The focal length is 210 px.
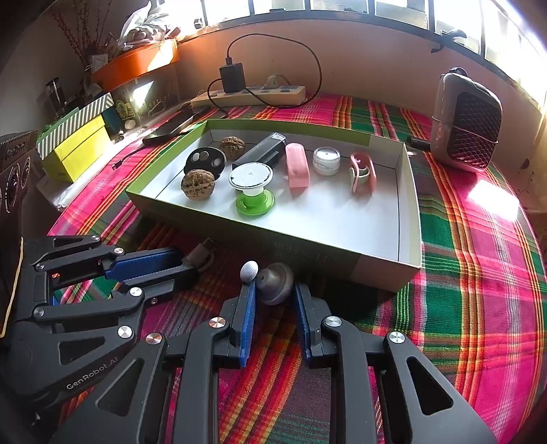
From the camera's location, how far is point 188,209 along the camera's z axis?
133 millimetres

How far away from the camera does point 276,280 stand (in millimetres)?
109

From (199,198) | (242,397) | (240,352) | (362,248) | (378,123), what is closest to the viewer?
(240,352)

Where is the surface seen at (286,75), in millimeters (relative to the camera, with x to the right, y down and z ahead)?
(35, -369, 407)

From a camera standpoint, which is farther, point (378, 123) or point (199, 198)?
point (378, 123)

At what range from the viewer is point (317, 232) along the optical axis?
0.513 ft

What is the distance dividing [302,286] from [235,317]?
40mm

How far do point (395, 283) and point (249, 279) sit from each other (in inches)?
3.45

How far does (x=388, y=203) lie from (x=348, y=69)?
1.253ft

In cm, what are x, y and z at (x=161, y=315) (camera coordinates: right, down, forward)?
(-7.8, 6.1, 12.4)

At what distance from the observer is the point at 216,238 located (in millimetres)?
150

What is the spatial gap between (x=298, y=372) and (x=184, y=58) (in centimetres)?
70.8

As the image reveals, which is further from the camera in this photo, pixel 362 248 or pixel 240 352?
pixel 362 248

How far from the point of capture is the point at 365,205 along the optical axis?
16.8 centimetres

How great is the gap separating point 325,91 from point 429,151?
0.294 meters

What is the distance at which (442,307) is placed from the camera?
0.104 m

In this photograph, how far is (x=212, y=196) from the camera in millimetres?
193

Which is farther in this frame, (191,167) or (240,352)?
(191,167)

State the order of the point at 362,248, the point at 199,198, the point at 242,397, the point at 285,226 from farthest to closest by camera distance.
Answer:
the point at 199,198
the point at 285,226
the point at 362,248
the point at 242,397

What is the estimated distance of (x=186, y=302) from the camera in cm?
13.0

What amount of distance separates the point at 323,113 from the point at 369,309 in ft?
1.052

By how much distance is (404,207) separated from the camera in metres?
0.148

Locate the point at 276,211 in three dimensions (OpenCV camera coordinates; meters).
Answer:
(0.004, -0.014, 0.173)
